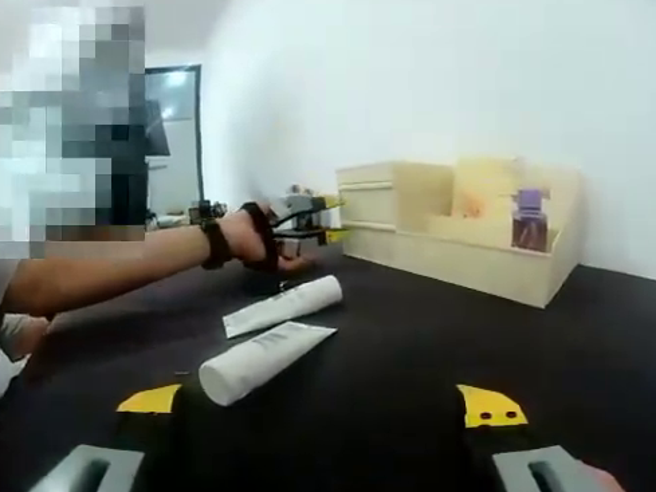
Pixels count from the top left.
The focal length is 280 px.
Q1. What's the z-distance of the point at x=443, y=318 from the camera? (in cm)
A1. About 22.6 centimetres.

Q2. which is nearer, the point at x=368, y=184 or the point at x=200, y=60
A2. The point at x=368, y=184 is closer.

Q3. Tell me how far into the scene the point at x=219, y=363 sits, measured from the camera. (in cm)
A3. Depth: 13.5 centimetres.

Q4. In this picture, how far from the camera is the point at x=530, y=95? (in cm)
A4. Its depth is about 33.4 centimetres.

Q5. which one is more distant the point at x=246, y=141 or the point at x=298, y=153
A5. the point at x=246, y=141

